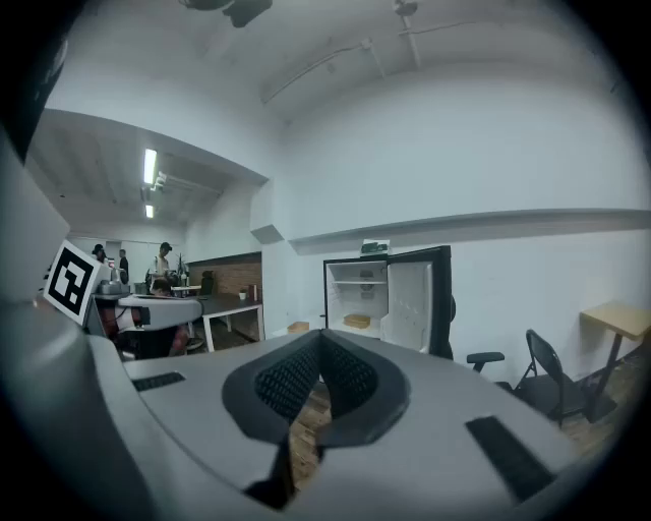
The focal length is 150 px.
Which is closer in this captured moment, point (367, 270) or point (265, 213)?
point (367, 270)

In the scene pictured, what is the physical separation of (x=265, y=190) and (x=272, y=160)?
0.405m

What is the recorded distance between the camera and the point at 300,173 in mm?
1474

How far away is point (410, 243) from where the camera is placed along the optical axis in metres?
1.055

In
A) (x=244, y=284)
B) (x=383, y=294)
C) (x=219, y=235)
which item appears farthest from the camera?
(x=219, y=235)

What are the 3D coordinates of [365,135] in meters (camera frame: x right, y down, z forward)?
(0.355, -1.050, 1.110)

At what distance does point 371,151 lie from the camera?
1.080 m

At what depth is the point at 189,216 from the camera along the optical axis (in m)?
4.191

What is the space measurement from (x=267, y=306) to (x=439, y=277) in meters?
1.690

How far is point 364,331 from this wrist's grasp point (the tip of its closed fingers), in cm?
86.8

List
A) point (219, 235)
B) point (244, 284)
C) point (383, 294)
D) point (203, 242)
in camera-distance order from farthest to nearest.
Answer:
point (203, 242)
point (219, 235)
point (244, 284)
point (383, 294)

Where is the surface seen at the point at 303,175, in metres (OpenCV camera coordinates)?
(-0.214, -0.824, 1.446)

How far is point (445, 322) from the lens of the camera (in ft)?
0.959

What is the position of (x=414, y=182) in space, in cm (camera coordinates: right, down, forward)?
(61.7, -51.0, 91.1)

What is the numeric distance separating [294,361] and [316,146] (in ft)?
5.824

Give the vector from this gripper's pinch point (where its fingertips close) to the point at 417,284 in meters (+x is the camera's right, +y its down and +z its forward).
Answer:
(0.293, 0.032, 0.321)

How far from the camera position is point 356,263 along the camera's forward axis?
0.843m

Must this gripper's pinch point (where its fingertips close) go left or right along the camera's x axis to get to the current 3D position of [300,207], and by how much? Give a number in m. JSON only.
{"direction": "left", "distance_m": 0.228}

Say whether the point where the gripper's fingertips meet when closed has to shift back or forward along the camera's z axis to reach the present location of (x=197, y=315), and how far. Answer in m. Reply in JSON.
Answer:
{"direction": "forward", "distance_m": 0.048}

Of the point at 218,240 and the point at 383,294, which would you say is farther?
the point at 218,240

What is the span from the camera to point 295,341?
91 millimetres

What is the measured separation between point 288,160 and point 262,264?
1246 mm

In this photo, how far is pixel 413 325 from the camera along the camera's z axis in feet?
1.514

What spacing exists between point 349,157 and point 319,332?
1.430m

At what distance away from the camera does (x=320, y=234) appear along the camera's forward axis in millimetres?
1304

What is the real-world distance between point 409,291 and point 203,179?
13.139 feet

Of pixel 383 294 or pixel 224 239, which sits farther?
pixel 224 239
